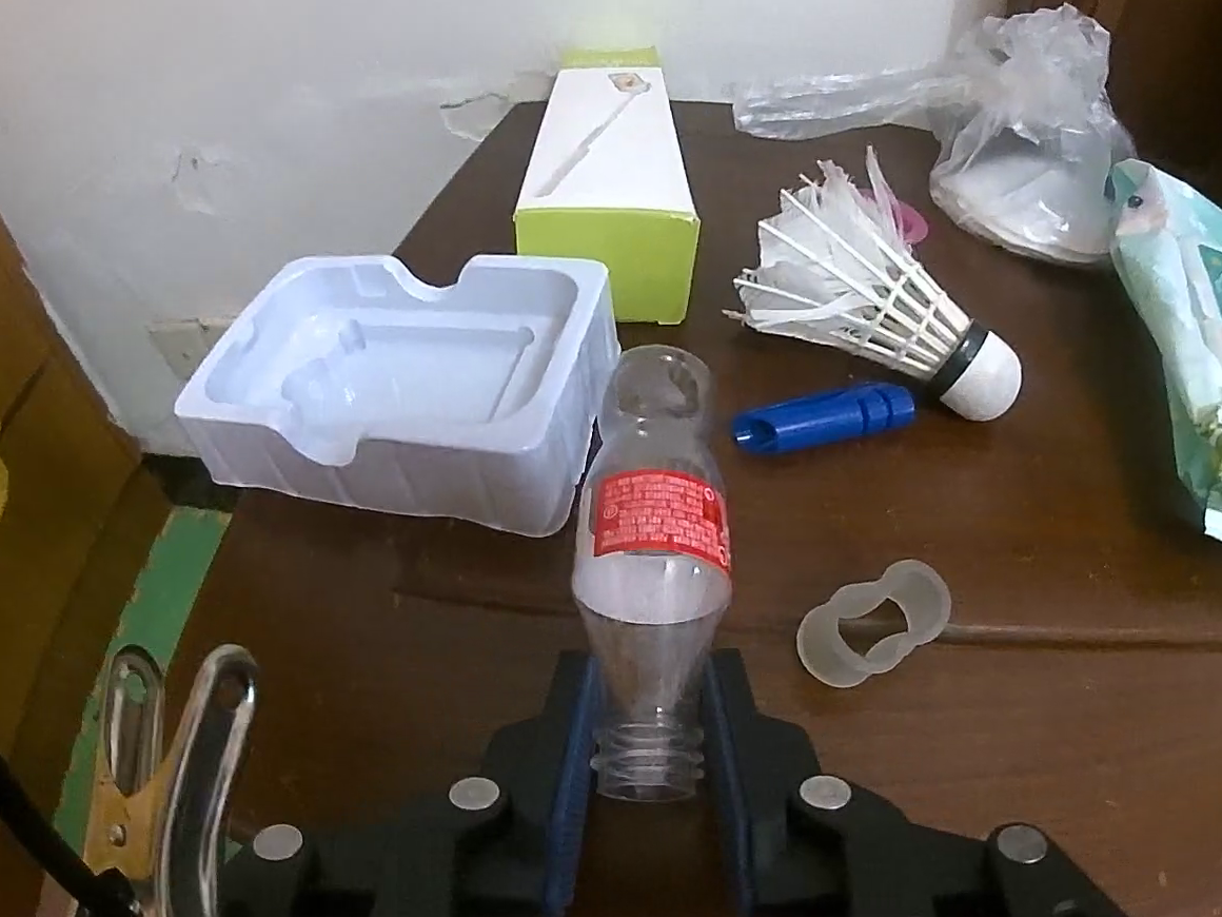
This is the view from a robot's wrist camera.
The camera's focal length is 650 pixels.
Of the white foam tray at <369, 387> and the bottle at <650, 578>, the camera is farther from the white foam tray.
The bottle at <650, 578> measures 0.03 m across.
